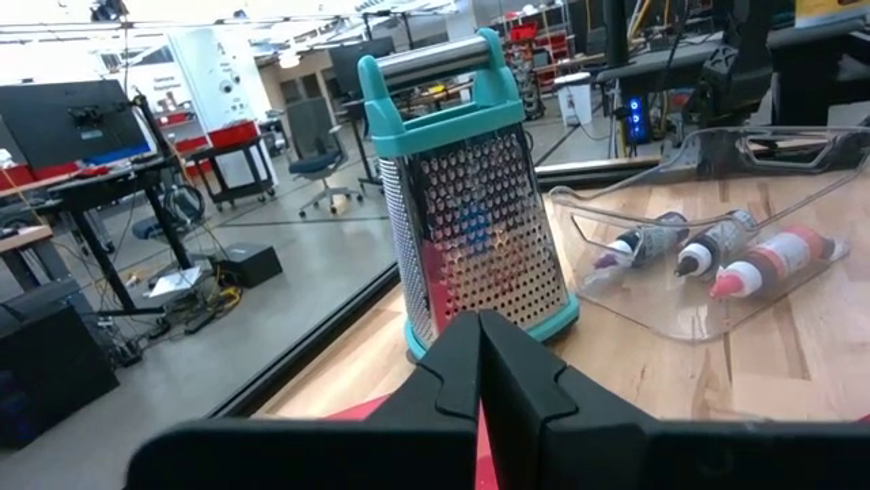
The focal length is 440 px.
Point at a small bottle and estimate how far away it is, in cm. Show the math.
Pixel: (775, 259)
Endpoints: (760, 243), (779, 282)
Size in pixels = √((779 - 760)² + (282 - 243)²) = 43 px
Physical size ≈ 3.7 cm
Depth = focal length · physical size / size in pixels = 440 · 3.7 / 43 = 37.9 cm
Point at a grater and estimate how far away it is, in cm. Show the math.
Pixel: (472, 237)
Endpoints: (389, 213), (534, 179)
Size in pixels = √((534 - 389)² + (213 - 179)²) = 149 px
Physical size ≈ 11.6 cm
Depth = focal length · physical size / size in pixels = 440 · 11.6 / 149 = 34.3 cm
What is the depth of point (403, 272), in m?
0.368
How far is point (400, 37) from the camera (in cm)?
510.4
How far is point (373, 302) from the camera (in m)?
0.517
